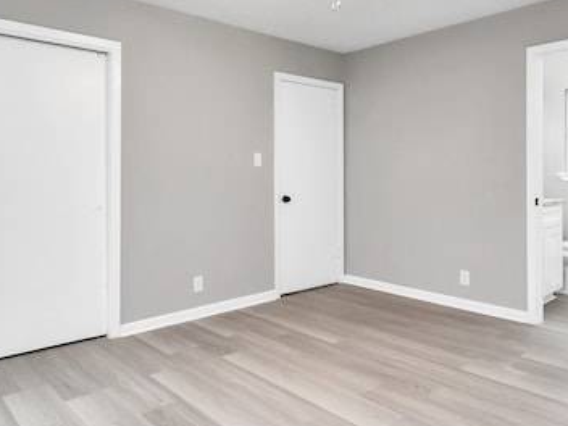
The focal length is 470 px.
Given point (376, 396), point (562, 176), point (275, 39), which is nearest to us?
point (376, 396)

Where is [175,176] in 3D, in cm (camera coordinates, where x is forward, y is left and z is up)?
(372, 87, 30)

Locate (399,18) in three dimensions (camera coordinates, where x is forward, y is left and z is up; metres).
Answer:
(3.80, -0.97, 1.64)

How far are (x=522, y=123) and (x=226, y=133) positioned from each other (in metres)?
2.42

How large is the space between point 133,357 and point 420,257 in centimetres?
266

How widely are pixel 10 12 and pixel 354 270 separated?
379 centimetres

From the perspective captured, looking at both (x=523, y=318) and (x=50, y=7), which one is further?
(x=523, y=318)

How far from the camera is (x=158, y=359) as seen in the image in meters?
3.10

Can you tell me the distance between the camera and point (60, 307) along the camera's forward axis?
3.29 meters

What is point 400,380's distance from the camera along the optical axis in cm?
277

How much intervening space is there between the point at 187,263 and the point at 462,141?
257 cm

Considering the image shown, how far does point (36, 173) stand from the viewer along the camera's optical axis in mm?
3115

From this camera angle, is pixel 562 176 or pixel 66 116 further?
pixel 562 176

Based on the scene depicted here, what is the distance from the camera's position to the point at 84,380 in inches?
110

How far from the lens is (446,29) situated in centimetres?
406

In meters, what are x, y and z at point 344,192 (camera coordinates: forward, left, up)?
(5.09, -0.66, 0.24)

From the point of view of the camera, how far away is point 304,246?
15.6 ft

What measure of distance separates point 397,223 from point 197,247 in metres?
1.97

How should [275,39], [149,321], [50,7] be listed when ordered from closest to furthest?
[50,7] → [149,321] → [275,39]

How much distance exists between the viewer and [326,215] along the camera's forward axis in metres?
4.95

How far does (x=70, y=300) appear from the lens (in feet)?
10.9

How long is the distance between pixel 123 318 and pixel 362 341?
1736 millimetres
